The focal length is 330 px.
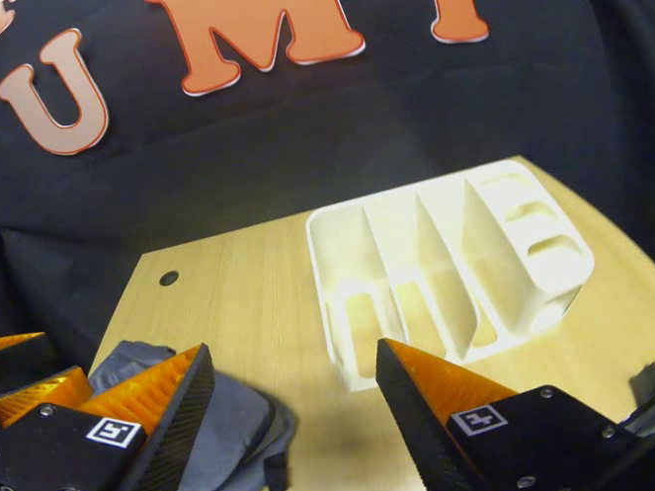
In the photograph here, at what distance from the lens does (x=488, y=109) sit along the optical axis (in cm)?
64.0

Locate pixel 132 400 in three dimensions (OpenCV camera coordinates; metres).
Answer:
(-0.067, 0.067, 0.087)

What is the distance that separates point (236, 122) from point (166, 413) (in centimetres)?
62.2

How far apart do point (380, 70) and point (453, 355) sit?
0.592 metres

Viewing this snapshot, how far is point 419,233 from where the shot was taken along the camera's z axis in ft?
1.630

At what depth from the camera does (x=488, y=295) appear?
462 mm

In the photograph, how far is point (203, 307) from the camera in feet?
2.020

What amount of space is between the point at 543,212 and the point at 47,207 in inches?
40.84

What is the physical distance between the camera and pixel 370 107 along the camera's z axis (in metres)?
0.605

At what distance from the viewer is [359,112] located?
610 mm

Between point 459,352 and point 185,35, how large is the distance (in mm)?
755

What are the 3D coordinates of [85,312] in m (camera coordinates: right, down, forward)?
(-0.777, 0.274, 0.800)

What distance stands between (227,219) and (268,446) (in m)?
0.613

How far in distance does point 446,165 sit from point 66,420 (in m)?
0.834

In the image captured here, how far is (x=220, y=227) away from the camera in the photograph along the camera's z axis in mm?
797

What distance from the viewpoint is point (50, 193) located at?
55.8 centimetres

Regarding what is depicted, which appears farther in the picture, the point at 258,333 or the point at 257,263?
the point at 257,263

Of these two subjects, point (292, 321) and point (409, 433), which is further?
point (292, 321)

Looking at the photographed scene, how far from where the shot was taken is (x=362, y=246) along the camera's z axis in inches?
19.74

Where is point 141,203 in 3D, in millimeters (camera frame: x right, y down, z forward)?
(-447, -112, 669)
